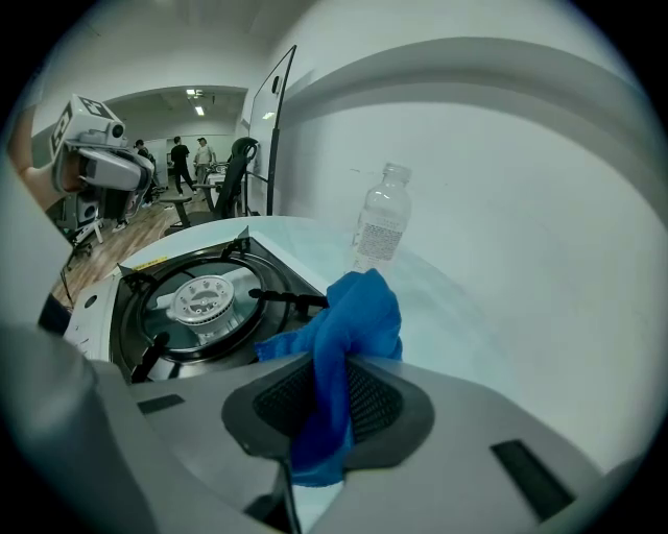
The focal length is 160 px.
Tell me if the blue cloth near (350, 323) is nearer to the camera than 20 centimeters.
Yep
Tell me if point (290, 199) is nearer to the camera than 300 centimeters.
Yep
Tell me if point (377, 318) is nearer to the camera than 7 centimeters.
Nope
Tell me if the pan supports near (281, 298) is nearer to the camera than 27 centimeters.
Yep
